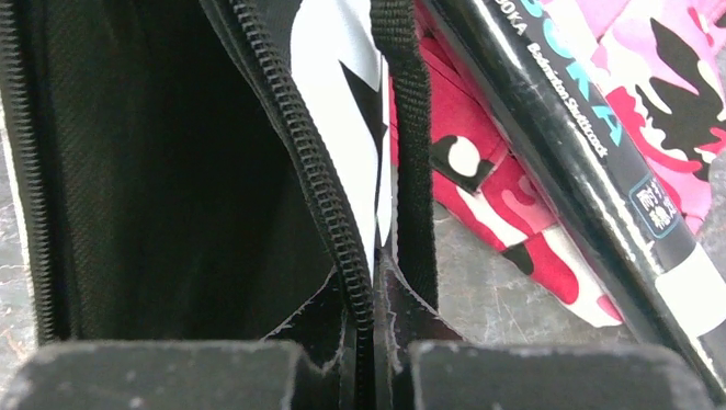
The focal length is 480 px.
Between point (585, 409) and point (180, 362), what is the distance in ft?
0.09

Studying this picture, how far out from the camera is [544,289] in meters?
0.36

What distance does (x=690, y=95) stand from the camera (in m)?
0.36

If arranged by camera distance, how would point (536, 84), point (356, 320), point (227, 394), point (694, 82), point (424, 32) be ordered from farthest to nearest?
point (694, 82)
point (424, 32)
point (536, 84)
point (356, 320)
point (227, 394)

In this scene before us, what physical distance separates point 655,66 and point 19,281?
0.48m

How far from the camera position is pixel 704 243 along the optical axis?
15.09 inches

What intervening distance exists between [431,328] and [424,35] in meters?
0.29

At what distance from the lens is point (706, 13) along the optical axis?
367 mm

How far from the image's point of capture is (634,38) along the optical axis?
35.5 centimetres

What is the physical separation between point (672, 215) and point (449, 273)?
0.15m

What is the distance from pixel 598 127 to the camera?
279 mm

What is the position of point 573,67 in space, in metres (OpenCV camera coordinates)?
(0.126, -0.083, 0.281)

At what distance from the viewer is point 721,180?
1.288 ft

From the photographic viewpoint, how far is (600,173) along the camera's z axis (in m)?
0.28

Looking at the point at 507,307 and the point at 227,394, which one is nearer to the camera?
the point at 227,394

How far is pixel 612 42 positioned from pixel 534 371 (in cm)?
39.0

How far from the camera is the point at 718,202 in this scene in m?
0.39

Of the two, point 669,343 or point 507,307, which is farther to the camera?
point 507,307

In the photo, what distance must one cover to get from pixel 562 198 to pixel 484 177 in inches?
2.31

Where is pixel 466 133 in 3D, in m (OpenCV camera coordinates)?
(0.075, -0.052, 0.339)

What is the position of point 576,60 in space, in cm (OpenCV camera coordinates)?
(13.0, -8.8, 28.4)

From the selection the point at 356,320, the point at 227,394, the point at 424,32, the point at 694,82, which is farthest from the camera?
the point at 694,82
